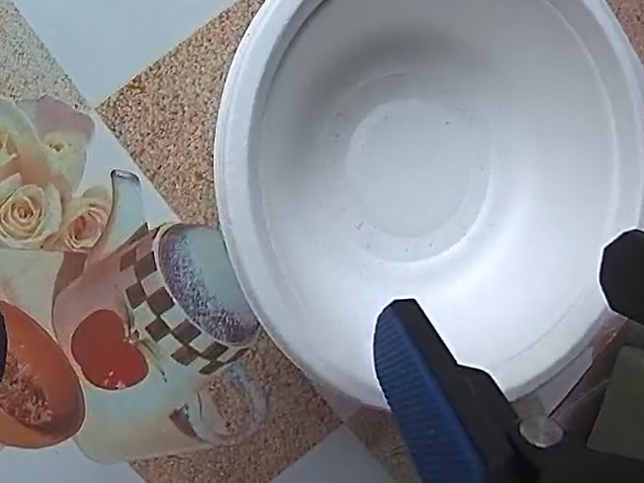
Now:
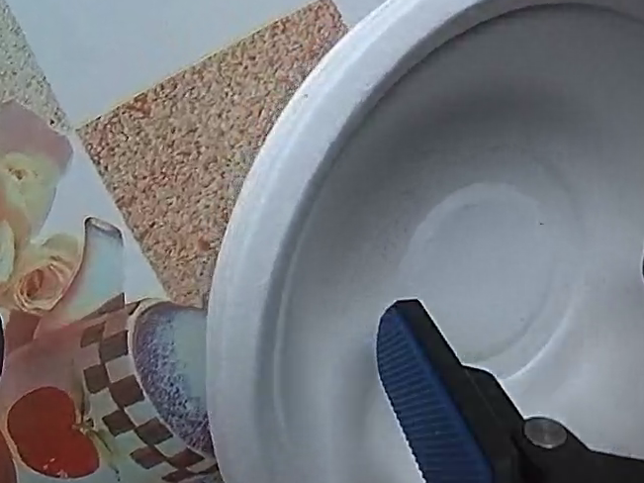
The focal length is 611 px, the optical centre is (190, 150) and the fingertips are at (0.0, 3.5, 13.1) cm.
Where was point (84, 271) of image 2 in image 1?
[115, 211]
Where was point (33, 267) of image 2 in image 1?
[76, 215]
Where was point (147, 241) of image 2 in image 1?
[157, 179]
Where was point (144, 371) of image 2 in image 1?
[171, 282]
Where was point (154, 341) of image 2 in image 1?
[175, 256]
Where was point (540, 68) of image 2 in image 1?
[410, 11]
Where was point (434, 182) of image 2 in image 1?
[356, 104]
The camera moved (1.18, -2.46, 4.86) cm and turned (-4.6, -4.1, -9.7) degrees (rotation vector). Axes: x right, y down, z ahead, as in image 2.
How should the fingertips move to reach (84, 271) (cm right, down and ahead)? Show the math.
Match in image 1: (115, 211)
Lens distortion: small
Without the rotation = (115, 211) rotated by (4.6, 4.1, 9.7) degrees = (154, 152)
Shift in y = 152 - 271 = -119 px
Pixels from centre = 152 - 150 = 2 px
Depth = (focal length · move down - pixels from centre · move ahead) / shift = (611 · (-2.46) - 2 · 4.86) / (-119) = (-1503.06 - 9.72) / (-119) = -1512.78 / (-119) = 12.7 cm
Right of the camera = (x - centre x) · depth / focal length = (84 - 190) · 12.7 / 611 = -2.2 cm
Down from the camera = (y - centre y) · depth / focal length = (271 - 150) · 12.7 / 611 = 2.5 cm
From the fingertips = (right, down, depth) - fingertips = (-2.2, 2.5, 12.7) - (0.0, 3.5, 13.1) = (-2.2, -1.0, -0.4) cm
Between the fingers? maybe
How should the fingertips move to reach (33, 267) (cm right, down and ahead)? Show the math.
Match in image 1: (76, 215)
Lens distortion: small
Without the rotation = (76, 215) rotated by (4.6, 4.1, 9.7) degrees = (116, 149)
Shift in y = 149 - 267 = -118 px
Pixels from centre = 149 - 150 = -1 px
Depth = (focal length · move down - pixels from centre · move ahead) / shift = (611 · (-2.46) - (-1) · 4.86) / (-118) = (-1503.06 - (-4.86)) / (-118) = -1498.2 / (-118) = 12.7 cm
Right of the camera ≈ -3.4 cm
Down from the camera ≈ 2.5 cm
From the fingertips = (right, down, depth) - fingertips = (-3.4, 2.5, 12.7) - (0.0, 3.5, 13.1) = (-3.4, -1.0, -0.4) cm
Between the fingers? maybe
